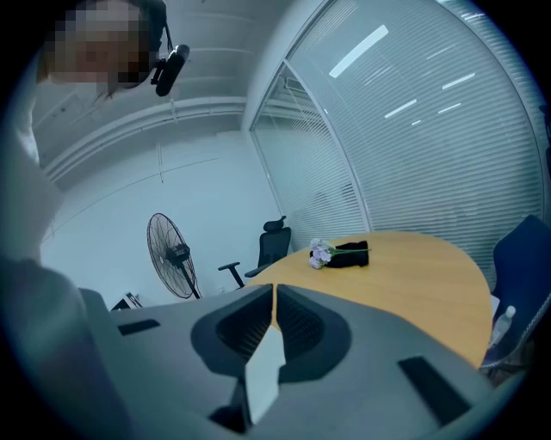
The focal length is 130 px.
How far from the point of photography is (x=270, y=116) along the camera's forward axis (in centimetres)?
124.7

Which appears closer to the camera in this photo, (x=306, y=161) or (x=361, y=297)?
(x=361, y=297)

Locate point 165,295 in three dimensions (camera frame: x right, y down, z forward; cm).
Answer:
(-142.7, 97.0, 120.5)

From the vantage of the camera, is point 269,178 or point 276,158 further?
point 269,178

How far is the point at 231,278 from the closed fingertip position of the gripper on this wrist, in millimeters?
1757

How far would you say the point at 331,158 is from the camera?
0.857 m

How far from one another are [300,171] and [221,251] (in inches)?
53.02

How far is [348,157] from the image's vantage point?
2.475 ft

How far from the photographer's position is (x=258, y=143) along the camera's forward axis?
66.34 inches

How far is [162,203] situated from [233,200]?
970 mm

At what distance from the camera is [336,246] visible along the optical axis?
2.338 feet

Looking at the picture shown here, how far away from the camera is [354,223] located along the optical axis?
0.876 meters

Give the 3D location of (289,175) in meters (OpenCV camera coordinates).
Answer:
(0.138, -0.479, 1.349)

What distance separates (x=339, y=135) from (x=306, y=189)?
0.571 metres

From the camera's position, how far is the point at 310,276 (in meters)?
0.562

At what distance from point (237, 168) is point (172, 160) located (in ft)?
3.160

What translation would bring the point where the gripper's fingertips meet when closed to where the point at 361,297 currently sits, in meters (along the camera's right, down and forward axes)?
(0.266, 0.187, 0.213)

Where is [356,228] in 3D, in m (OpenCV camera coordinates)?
(0.594, 0.062, 0.869)

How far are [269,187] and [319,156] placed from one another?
955 mm

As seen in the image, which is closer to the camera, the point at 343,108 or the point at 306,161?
the point at 343,108

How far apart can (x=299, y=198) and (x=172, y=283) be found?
151.3cm

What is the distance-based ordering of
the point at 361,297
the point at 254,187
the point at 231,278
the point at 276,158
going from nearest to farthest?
the point at 361,297, the point at 276,158, the point at 231,278, the point at 254,187

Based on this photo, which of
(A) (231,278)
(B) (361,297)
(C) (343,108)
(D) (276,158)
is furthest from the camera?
(A) (231,278)

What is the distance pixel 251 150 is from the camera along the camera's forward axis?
1.825 metres

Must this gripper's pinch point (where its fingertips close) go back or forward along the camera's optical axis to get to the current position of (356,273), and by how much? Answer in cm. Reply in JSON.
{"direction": "forward", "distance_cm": 33.6}

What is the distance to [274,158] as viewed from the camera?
1492 millimetres

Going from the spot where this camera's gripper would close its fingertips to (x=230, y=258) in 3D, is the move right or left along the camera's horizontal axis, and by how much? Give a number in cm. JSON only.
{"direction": "left", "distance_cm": 60.7}
